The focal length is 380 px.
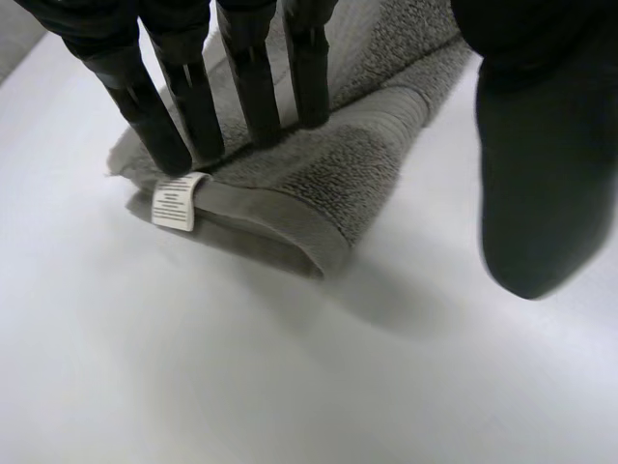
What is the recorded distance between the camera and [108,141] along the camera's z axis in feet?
1.28

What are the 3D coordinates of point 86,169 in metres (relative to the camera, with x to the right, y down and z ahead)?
(-0.228, -0.067, 0.385)

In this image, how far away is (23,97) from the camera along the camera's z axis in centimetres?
48.2

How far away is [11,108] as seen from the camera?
481 mm

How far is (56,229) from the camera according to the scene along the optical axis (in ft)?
1.19

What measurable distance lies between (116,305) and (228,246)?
0.342ft

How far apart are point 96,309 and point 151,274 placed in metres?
0.06

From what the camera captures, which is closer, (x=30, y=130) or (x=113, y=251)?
(x=113, y=251)

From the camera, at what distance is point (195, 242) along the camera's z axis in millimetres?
314

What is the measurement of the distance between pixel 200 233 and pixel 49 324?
0.492 ft

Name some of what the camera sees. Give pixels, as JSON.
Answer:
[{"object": "towel", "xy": [328, 179]}, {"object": "white label", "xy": [179, 201]}]

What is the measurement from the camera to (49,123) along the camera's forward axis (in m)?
0.44

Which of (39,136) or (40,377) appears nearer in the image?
(40,377)

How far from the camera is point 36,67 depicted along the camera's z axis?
0.51 m

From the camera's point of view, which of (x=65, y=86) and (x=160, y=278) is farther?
(x=65, y=86)

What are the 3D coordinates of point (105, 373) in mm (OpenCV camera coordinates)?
(-156, 106, 287)

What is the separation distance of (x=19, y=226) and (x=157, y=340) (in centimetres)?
21.9

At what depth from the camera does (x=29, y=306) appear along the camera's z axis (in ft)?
1.09
